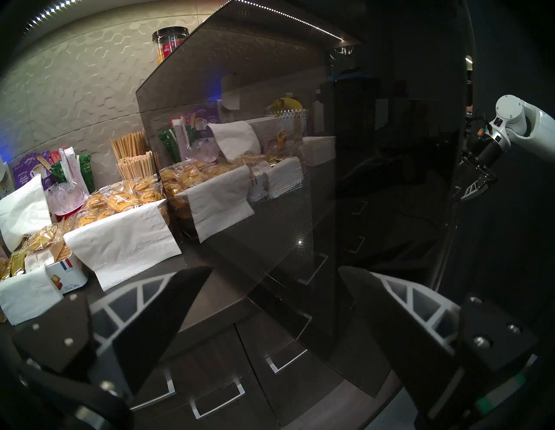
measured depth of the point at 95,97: 20.2 in.
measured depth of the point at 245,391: 15.8 in.
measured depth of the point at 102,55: 18.8 in.
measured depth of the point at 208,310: 11.3 in.
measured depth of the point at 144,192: 16.9 in.
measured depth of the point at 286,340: 16.2 in.
